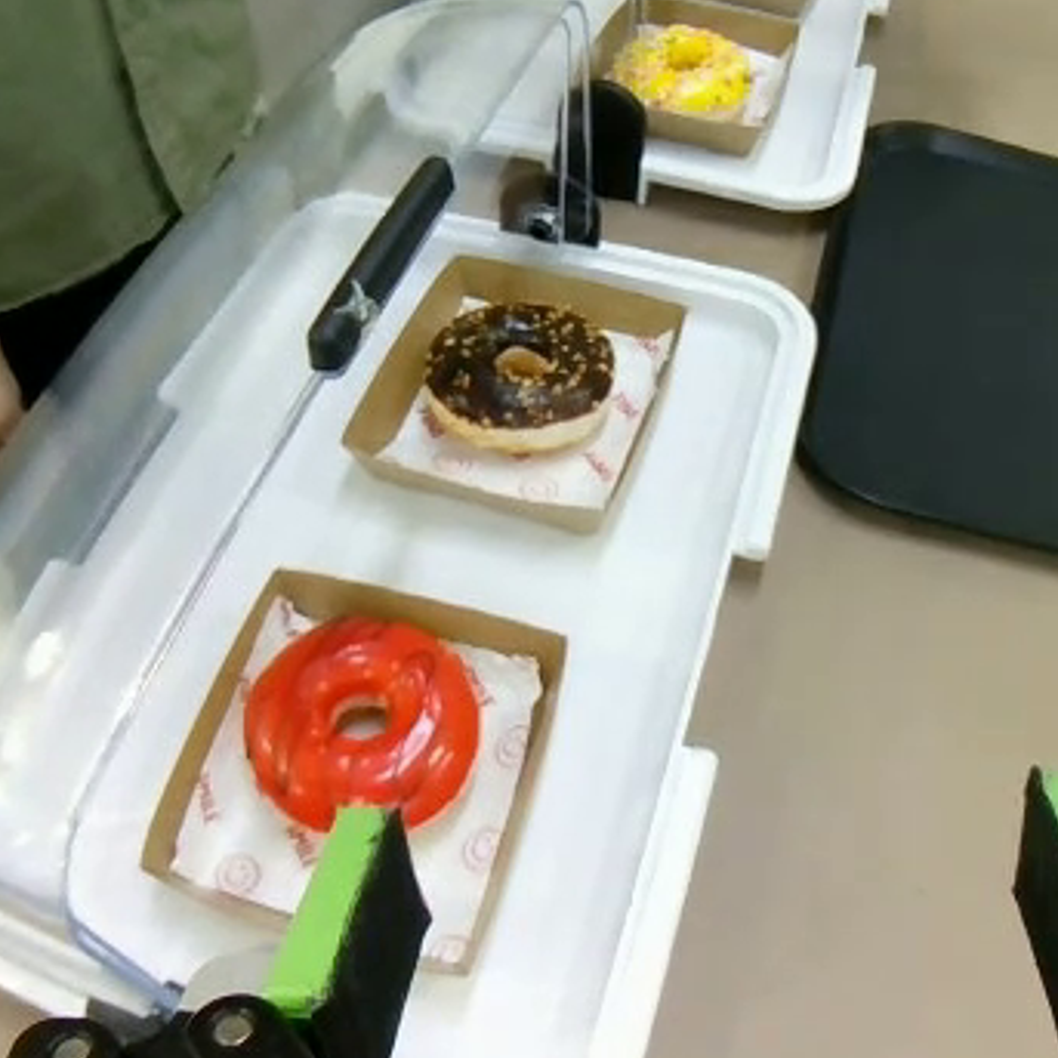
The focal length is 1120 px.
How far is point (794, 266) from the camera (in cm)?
64.4
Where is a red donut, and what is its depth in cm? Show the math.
Location: (356, 664)
Opposite edges: (244, 728), (476, 719)
Span in pixels = sqrt((476 - 244)**2 + (728 - 719)**2) = 232 px
Physical span ~ 9.1 cm
Distance from the camera = focal length * physical span / span in pixels = 1120 * 9.1 / 232 = 43.9 cm
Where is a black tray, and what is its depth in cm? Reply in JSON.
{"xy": [1025, 384], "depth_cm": 60.0}
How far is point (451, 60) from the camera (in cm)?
46.0
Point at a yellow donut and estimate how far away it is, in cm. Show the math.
Location: (683, 69)
Opposite edges: (619, 56), (749, 82)
Span in pixels = sqrt((749 - 619)**2 + (82 - 56)**2) = 133 px
Physical span ~ 9.0 cm
Distance from the camera = focal length * physical span / span in pixels = 1120 * 9.0 / 133 = 75.8 cm
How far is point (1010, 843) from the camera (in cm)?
43.4
